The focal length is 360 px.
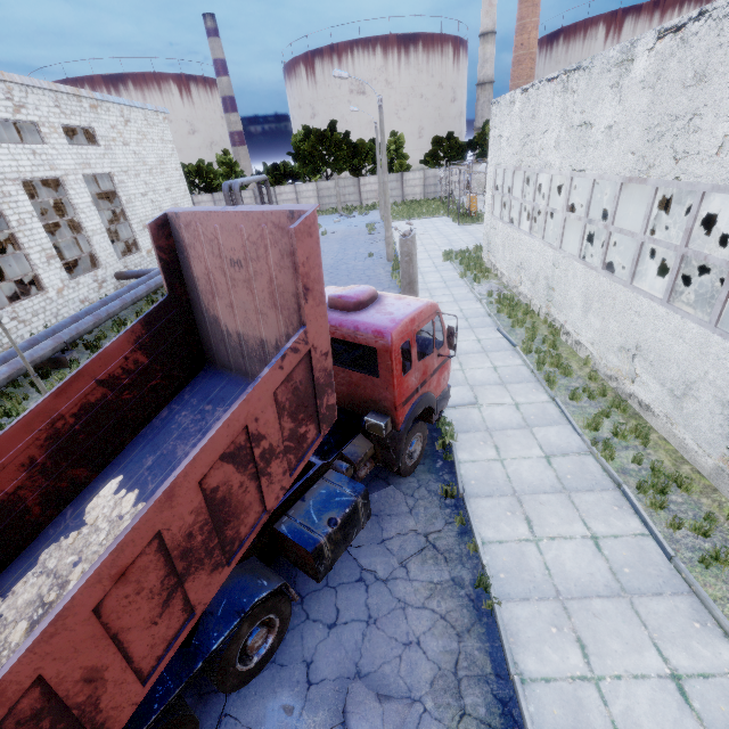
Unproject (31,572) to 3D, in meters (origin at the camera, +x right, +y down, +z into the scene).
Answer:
(-4.24, 2.65, 4.64)

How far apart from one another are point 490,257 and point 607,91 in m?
11.0

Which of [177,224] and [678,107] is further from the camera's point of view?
[678,107]

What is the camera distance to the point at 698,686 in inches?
184

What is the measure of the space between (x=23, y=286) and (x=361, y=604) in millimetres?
25509

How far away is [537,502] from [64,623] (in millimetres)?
7257

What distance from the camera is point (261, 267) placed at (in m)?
4.66

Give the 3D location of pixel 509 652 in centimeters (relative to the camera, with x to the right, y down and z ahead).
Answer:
(202, 399, 506)

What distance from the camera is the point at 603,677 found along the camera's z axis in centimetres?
484

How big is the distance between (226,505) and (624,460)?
8236mm

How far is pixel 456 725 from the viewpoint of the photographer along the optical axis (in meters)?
4.58

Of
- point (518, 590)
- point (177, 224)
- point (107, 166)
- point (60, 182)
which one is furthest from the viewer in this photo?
point (107, 166)

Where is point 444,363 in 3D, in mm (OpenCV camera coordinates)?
(1763, -13, 8000)

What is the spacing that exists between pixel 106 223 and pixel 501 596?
32.7 meters

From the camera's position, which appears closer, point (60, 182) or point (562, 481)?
point (562, 481)

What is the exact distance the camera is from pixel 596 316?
35.1 feet

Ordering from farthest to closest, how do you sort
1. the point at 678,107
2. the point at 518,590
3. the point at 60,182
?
the point at 60,182 → the point at 678,107 → the point at 518,590

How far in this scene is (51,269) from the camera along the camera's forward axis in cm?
1925

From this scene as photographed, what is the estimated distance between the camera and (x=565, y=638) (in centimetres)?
525

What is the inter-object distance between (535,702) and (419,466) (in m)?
4.29

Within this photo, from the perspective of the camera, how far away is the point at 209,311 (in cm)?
584

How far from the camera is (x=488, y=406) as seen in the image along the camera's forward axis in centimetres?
1002

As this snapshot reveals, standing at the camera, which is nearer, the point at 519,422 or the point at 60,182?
the point at 519,422
